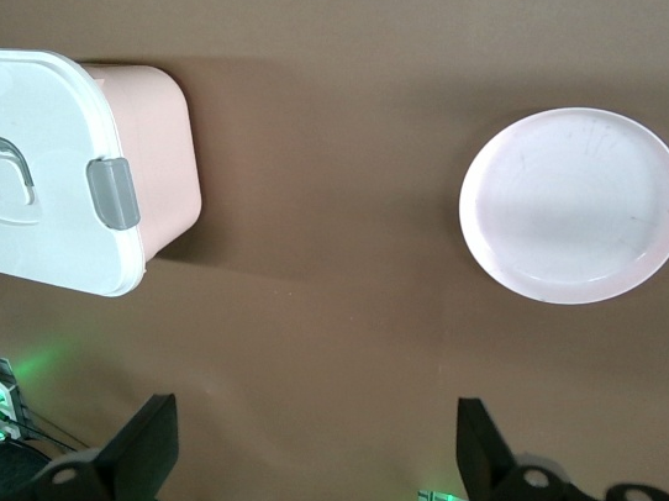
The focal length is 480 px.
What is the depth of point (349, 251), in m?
0.540
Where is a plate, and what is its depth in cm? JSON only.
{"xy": [574, 196], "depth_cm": 42.6}
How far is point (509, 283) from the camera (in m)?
0.470
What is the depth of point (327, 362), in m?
0.620
